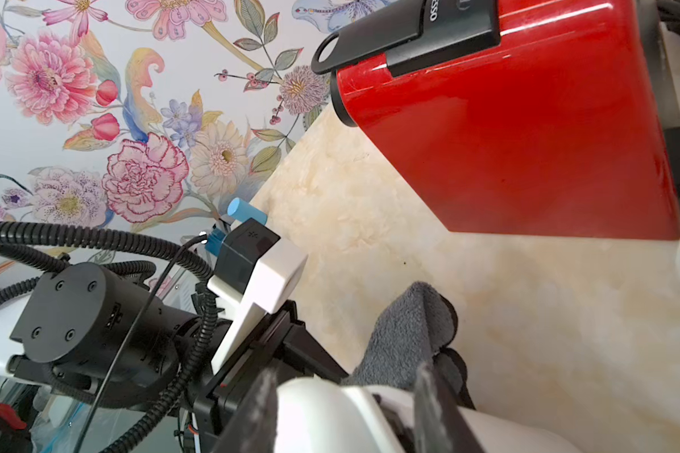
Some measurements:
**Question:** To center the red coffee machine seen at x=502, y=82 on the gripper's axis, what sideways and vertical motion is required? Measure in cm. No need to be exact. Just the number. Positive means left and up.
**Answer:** (-9, 4)

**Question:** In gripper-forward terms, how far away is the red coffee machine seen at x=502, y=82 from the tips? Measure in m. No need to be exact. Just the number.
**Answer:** 0.15

